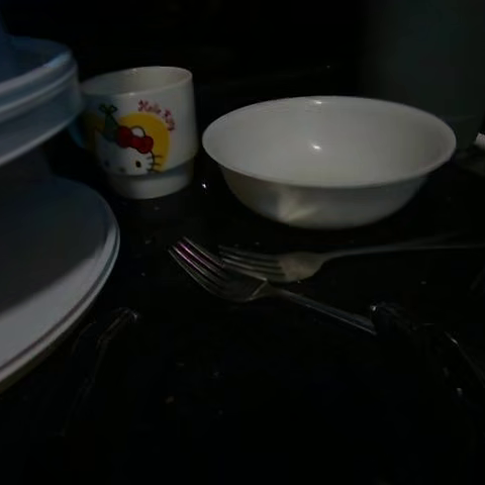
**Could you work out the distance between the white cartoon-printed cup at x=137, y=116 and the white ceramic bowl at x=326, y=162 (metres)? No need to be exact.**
approximately 0.14 m

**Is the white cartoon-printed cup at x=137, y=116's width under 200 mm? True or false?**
true

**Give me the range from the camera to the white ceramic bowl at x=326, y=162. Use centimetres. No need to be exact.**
approximately 31 cm

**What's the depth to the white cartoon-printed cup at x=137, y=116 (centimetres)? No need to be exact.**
approximately 27 cm

